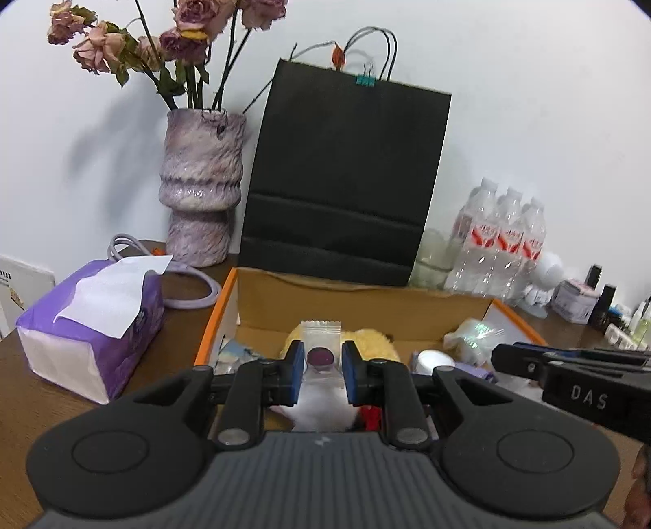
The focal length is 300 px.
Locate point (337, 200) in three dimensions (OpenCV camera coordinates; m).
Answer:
(0.018, -0.101, 0.412)

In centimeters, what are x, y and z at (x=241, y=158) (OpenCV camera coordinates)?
(-12.7, -17.7, 43.0)

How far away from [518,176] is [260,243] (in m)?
0.502

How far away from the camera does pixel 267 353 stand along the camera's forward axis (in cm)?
29.8

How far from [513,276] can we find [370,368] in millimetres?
552

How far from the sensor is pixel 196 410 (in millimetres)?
73

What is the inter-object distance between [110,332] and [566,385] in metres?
0.273

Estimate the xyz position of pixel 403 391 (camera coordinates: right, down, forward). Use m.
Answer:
(0.023, 0.034, 0.081)

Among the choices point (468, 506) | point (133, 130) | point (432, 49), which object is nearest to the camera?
point (468, 506)

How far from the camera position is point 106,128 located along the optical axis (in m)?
0.454

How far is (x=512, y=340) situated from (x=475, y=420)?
0.316m

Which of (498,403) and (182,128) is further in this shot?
(182,128)

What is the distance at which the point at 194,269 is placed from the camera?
41.2 centimetres

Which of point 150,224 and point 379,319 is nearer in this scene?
point 379,319

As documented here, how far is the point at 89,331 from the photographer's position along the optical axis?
0.167 m

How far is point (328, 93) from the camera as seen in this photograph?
365mm

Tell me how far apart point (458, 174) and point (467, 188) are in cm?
3.2

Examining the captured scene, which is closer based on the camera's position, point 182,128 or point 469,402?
point 469,402

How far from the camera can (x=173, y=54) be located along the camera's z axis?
0.836 ft

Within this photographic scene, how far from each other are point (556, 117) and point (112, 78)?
927 millimetres

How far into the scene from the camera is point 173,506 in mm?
35

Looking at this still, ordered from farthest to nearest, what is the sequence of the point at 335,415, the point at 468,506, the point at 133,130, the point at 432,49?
1. the point at 133,130
2. the point at 432,49
3. the point at 335,415
4. the point at 468,506

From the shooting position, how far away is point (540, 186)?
49.5 cm
